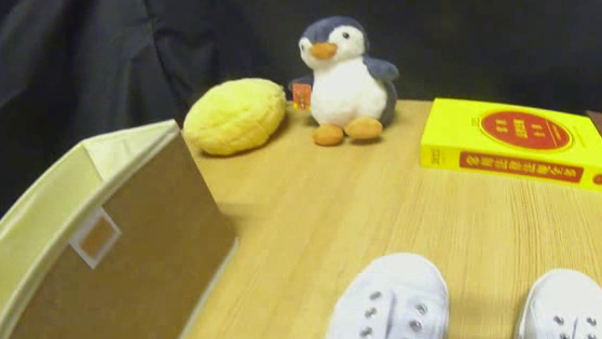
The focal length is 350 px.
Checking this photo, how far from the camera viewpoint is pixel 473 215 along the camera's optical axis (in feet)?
1.116

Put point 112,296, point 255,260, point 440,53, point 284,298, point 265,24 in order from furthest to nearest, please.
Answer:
point 265,24
point 440,53
point 255,260
point 284,298
point 112,296

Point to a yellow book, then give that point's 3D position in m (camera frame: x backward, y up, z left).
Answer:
(520, 140), at (-0.391, 0.057, -0.270)

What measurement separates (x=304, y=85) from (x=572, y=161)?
0.403m

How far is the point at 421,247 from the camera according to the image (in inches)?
12.51

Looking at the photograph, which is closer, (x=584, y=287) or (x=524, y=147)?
(x=584, y=287)

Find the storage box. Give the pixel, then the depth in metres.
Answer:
(104, 280), 0.223 metres

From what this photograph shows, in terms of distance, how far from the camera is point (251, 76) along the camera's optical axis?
3.197 ft

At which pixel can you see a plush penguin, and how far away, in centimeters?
(343, 79), 50.4 centimeters

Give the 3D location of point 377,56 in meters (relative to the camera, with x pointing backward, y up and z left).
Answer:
(-0.736, 0.290, -0.145)

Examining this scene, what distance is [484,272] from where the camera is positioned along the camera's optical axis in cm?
27.1

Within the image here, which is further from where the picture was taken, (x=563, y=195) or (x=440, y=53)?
(x=440, y=53)

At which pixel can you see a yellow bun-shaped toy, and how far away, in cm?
(234,114), 53.2 cm

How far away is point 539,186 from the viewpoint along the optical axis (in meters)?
0.358

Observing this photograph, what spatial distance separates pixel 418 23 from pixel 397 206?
1.603 feet

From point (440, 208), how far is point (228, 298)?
247mm

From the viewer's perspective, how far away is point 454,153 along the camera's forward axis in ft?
1.340

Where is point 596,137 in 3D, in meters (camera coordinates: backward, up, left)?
(-0.377, 0.085, -0.399)

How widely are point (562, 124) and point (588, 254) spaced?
10.35 inches

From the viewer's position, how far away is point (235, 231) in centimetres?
40.7

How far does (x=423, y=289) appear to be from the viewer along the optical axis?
0.702 ft
